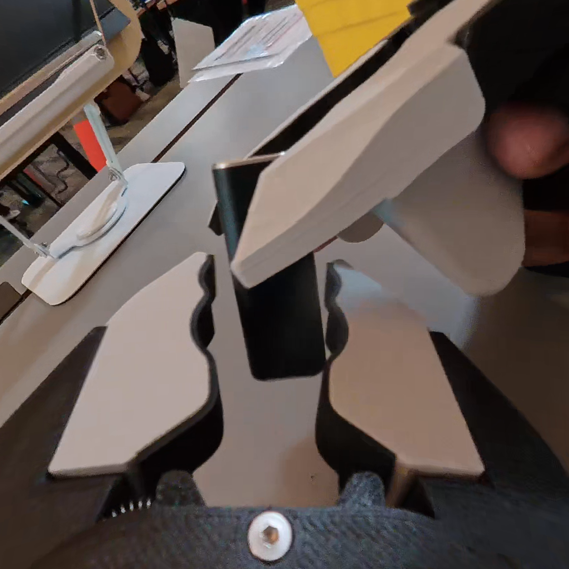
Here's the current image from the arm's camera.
What's the distance from my viewpoint to the switch near <284, 333>?

About 10 centimetres.

What's the distance from my viewpoint to the point at <554, 245>?

About 13 centimetres.

What's the distance from my viewpoint to the point at <480, 431>?

About 7 centimetres.

What's the distance from my viewpoint to the point at <119, 195>?

About 48 centimetres.

